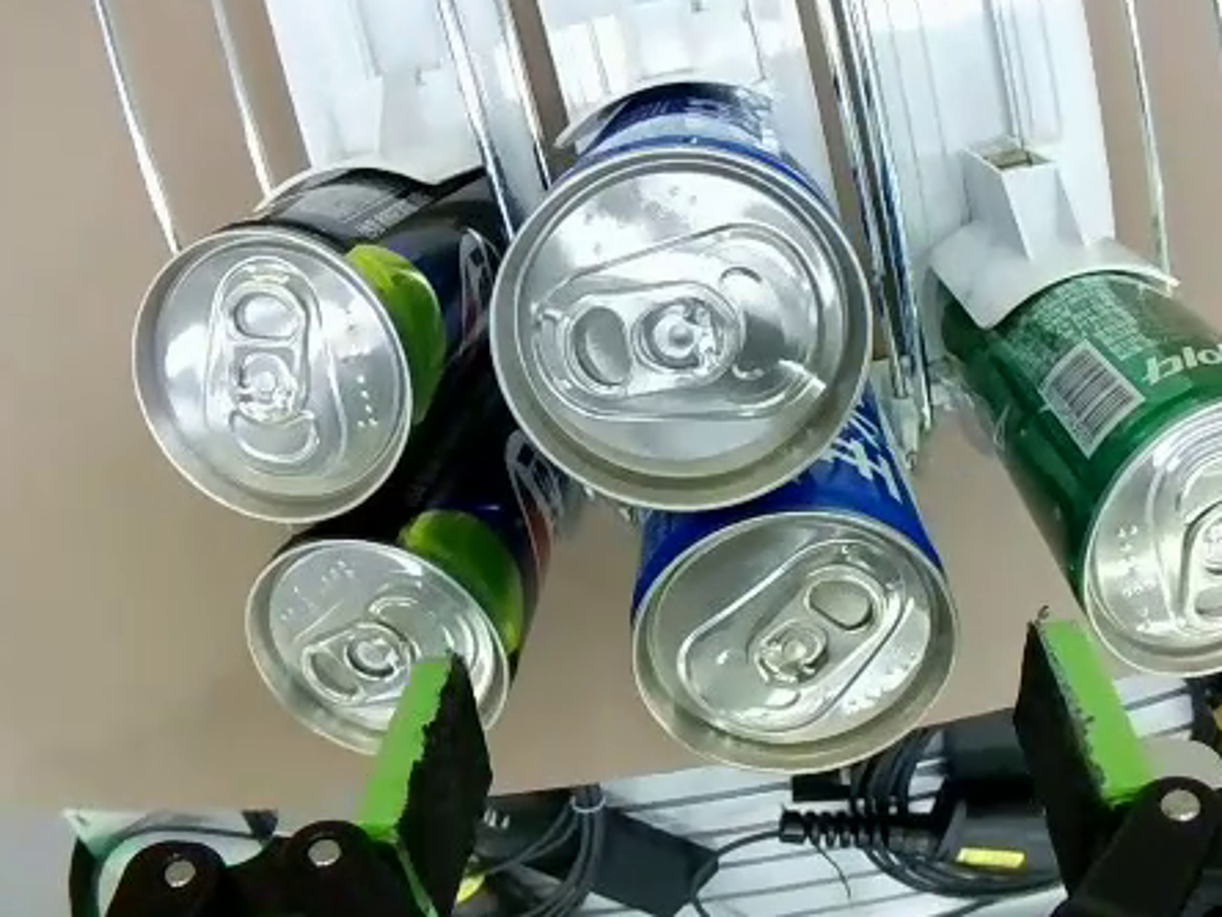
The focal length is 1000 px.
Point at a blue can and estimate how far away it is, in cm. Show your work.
Pixel: (794, 612)
Edge pixels: (638, 679), (931, 546)
Size in the image = √((931 - 638)² + (679 - 546)²) = 322 px
Physical size ≈ 5.0 cm
Distance = focal length × physical size / size in the image = 1000 × 5.0 / 322 = 15.5 cm
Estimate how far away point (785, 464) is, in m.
0.14
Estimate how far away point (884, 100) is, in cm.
24.6
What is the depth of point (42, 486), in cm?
31.4
